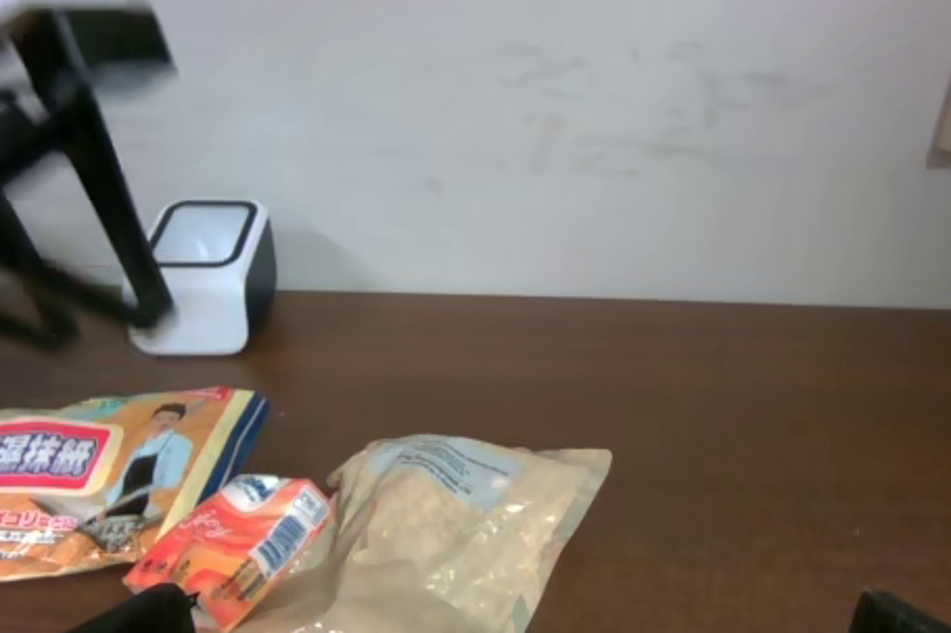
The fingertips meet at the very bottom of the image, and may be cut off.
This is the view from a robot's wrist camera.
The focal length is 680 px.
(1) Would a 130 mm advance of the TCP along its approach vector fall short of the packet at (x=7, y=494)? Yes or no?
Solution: yes
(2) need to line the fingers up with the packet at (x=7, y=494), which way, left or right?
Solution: left
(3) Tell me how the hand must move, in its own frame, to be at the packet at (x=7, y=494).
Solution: left: 250 mm, down: 118 mm, forward: 199 mm
